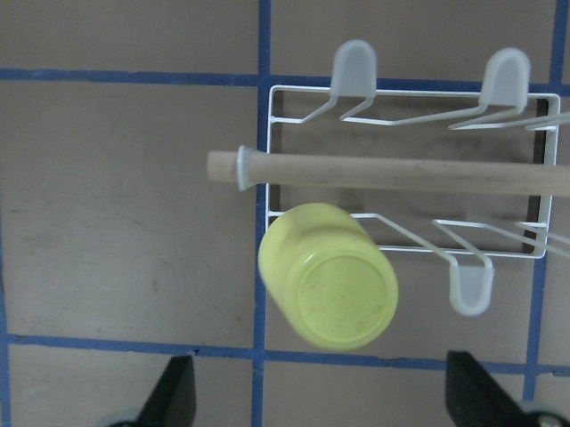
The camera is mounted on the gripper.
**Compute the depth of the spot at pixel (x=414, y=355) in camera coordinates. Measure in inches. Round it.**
14 inches

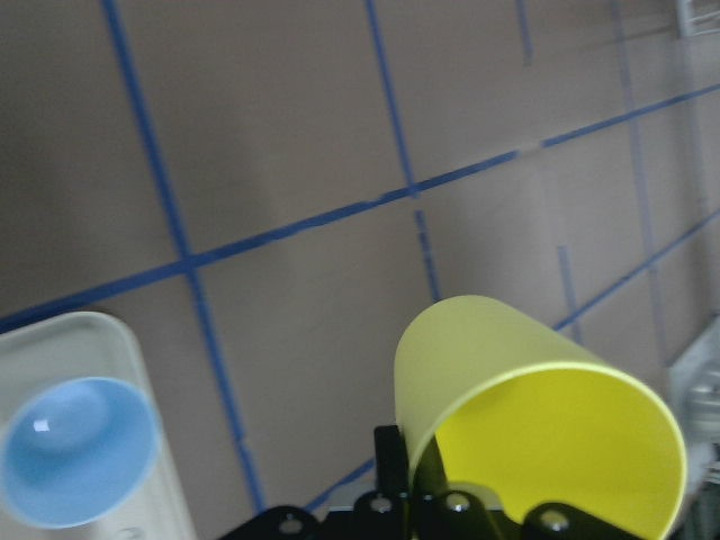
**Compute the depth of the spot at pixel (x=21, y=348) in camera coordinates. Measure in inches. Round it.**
13 inches

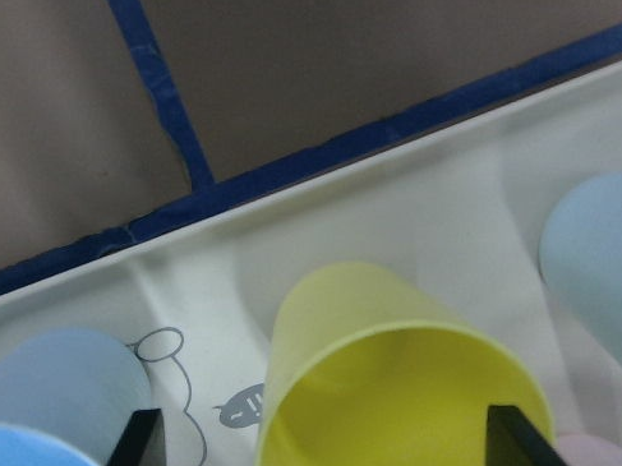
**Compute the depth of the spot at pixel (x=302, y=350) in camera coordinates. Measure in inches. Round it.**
6 inches

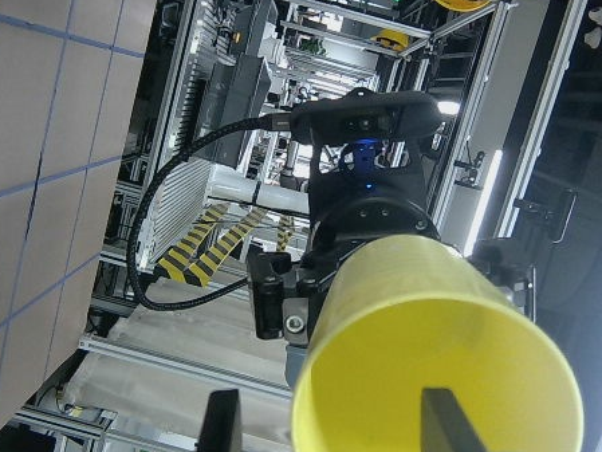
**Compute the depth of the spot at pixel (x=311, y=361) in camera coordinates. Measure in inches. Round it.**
7 inches

